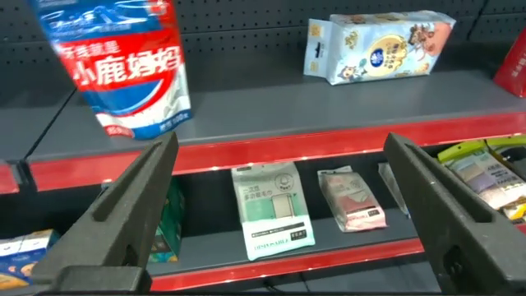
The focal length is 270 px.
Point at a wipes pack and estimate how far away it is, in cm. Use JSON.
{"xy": [274, 218], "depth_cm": 67.7}
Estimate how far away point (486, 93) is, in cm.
46.6
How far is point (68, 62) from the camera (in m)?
0.322
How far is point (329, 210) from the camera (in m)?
0.772
